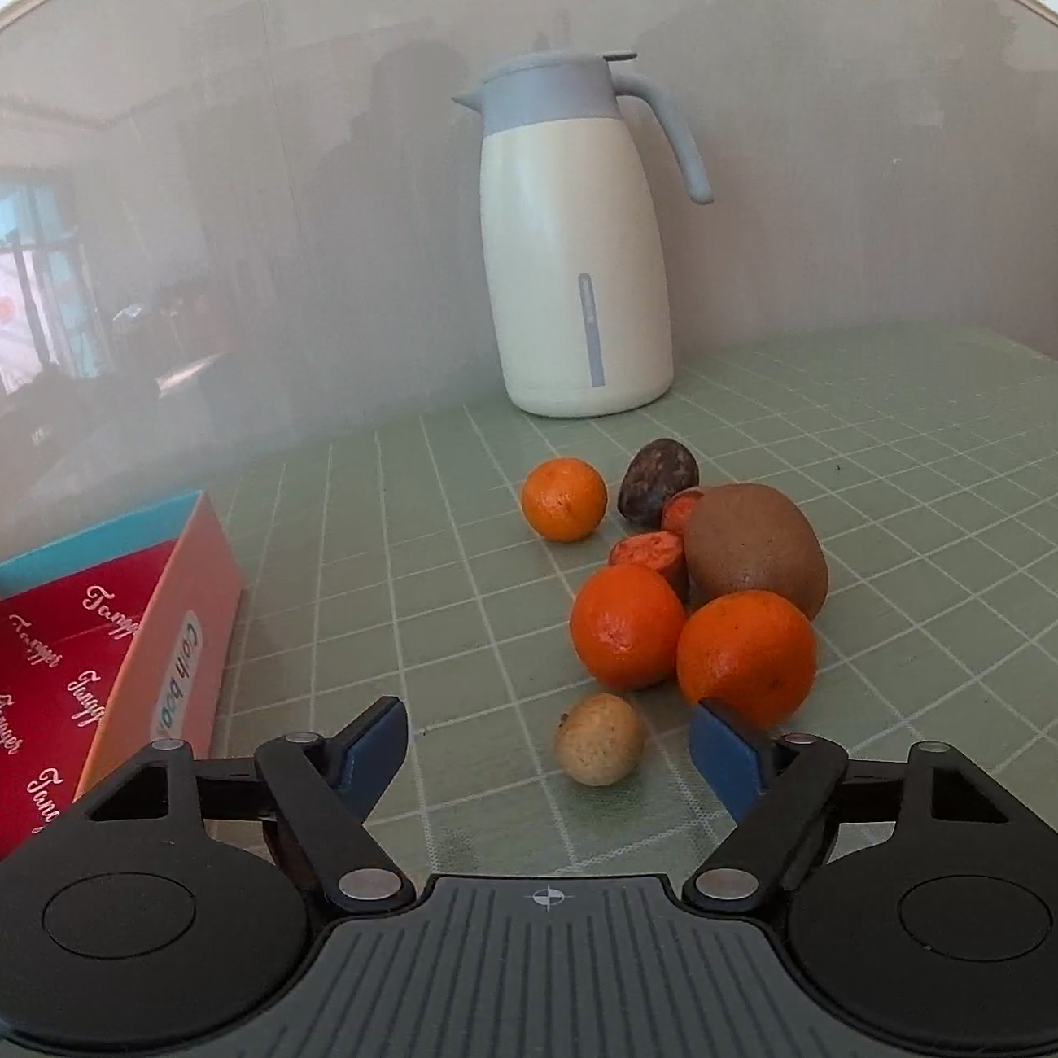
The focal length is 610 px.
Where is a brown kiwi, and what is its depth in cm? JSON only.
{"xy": [745, 534], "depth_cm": 19.6}
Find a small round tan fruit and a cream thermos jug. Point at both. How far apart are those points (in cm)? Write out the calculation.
Small round tan fruit: at (601, 732), depth ≈ 15.9 cm
Cream thermos jug: at (570, 222), depth ≈ 35.0 cm
Gap across the image ≈ 26.6 cm
Depth gap = 35.0 - 15.9 = 19.1 cm
Straight-line distance = sqrt(gap across the image^2 + depth gap^2) = sqrt(26.6^2 + 19.1^2) = 32.7 cm
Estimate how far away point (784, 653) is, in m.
0.157
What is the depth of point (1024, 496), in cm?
25.6
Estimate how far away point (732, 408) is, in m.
0.396
